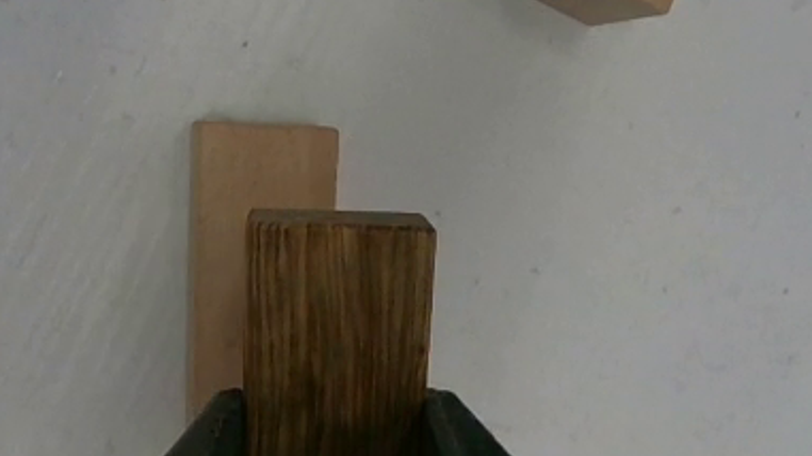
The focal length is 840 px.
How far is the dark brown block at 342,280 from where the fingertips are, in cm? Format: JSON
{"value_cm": 2.4}
